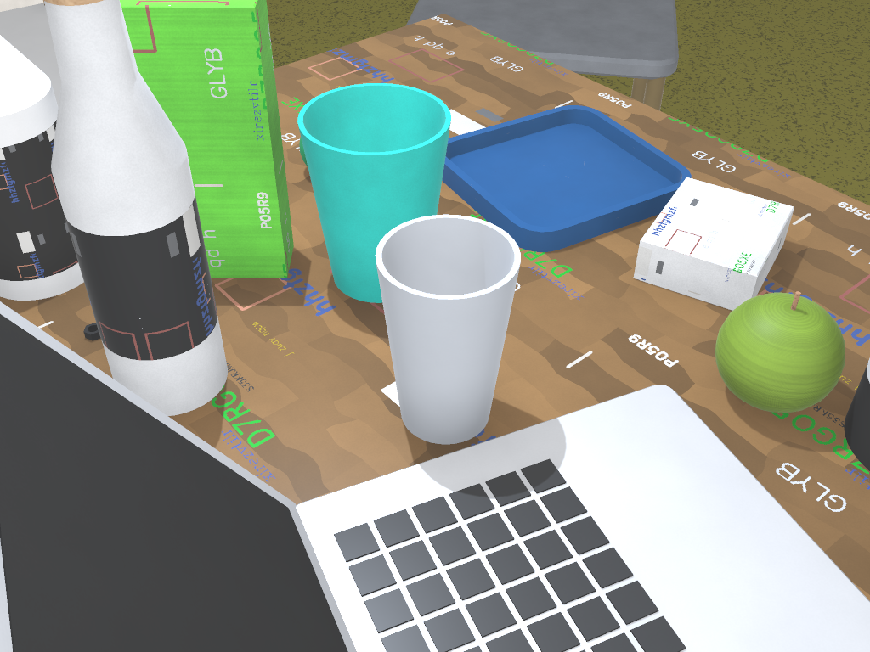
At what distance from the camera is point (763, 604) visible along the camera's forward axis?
392 millimetres

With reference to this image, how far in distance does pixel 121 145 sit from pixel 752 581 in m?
0.329

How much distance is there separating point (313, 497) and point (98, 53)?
221 mm

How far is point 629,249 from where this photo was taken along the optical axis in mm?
611

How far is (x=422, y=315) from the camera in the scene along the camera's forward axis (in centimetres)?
41.3

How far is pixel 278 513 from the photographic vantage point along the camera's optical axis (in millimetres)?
402

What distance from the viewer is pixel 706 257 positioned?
0.552 metres

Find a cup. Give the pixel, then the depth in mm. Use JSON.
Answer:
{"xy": [447, 328], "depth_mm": 416}

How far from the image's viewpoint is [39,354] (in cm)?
30.7

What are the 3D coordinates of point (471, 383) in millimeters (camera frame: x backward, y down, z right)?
(-447, 28, 18)

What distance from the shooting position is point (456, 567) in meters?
0.404

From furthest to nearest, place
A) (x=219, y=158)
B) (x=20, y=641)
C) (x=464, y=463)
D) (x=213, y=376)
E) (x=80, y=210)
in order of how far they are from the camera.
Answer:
(x=219, y=158), (x=213, y=376), (x=464, y=463), (x=80, y=210), (x=20, y=641)

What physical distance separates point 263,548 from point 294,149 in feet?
1.359

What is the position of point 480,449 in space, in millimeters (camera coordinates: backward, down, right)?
(-458, 61, 22)

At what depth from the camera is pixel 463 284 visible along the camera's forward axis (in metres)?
0.472

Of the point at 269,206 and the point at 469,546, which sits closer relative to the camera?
the point at 469,546

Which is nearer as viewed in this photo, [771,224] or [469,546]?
[469,546]

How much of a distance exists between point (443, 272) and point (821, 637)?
0.775ft
